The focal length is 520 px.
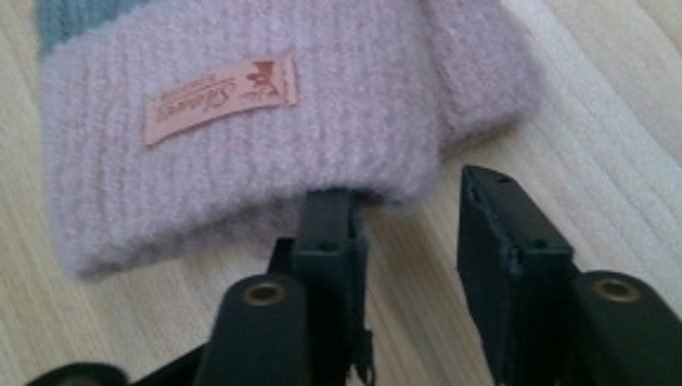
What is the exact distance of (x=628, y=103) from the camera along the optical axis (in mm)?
123

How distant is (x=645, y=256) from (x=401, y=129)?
69 mm

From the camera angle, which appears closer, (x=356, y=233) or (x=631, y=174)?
(x=356, y=233)

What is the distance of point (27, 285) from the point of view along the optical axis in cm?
13.7

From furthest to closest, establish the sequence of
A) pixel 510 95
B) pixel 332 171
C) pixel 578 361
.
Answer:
pixel 510 95 → pixel 332 171 → pixel 578 361

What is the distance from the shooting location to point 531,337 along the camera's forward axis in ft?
0.24

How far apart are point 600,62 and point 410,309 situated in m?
0.08

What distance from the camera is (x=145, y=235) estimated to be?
10.6 cm

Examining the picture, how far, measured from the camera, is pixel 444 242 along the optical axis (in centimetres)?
12.4

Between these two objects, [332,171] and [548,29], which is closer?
[332,171]

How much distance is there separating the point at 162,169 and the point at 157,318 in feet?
0.15

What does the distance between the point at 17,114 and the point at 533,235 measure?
139mm

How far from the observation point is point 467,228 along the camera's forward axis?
92mm

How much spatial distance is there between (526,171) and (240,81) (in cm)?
7.1

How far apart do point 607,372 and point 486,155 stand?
0.248ft

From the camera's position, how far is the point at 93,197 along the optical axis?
0.11 meters

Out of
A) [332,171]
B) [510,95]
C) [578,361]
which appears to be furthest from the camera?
[510,95]

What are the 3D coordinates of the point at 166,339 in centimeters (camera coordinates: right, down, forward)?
(-4.3, 3.6, 13.1)

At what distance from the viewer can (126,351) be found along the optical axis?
132mm

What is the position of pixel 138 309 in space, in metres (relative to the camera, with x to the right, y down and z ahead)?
(-0.051, 0.029, 0.132)

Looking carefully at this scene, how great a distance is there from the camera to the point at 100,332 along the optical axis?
13.3 cm

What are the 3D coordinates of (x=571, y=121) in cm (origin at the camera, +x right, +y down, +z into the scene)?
(5.7, -1.8, 12.5)
